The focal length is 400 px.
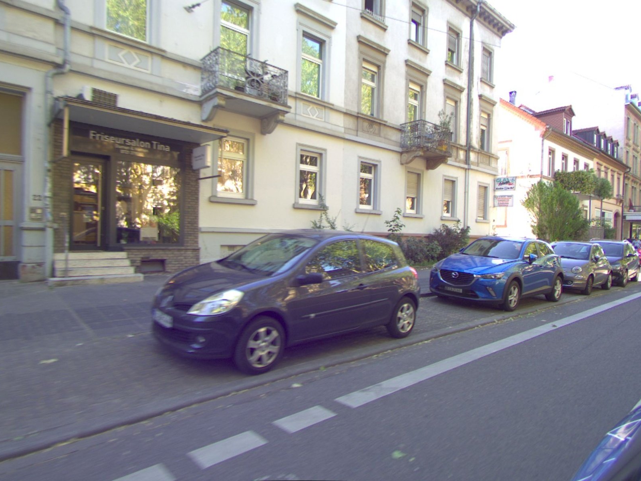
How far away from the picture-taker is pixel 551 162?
90.6 ft

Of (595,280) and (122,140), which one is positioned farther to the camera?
(595,280)

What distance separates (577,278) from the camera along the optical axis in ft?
38.2

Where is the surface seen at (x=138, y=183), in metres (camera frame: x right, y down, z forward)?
(-6.39, -1.92, 13.66)

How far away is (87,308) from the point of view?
6012 millimetres

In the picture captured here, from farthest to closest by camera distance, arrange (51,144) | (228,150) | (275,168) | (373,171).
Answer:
1. (373,171)
2. (228,150)
3. (275,168)
4. (51,144)

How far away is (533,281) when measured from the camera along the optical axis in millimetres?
9073

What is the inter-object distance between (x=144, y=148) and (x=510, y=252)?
8815 mm

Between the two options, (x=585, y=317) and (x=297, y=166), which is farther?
(x=297, y=166)

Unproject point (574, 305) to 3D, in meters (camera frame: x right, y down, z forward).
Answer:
(5.92, 1.45, 9.62)

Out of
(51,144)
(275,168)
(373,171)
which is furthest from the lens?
(373,171)

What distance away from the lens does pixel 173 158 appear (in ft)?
32.3

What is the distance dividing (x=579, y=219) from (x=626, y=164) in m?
21.5

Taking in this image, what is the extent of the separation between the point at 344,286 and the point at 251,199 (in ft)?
23.1

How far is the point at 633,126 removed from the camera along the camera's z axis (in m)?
42.7

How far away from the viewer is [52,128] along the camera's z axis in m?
7.92

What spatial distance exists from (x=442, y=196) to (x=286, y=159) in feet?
29.6

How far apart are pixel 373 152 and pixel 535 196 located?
16.3 m

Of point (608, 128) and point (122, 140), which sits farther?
point (608, 128)

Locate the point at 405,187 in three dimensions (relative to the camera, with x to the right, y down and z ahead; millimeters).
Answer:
(3474, -2094, 16491)

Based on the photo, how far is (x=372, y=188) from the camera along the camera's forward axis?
50.7ft

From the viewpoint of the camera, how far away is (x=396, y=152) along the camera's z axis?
16.0 meters

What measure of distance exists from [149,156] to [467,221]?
1546 cm
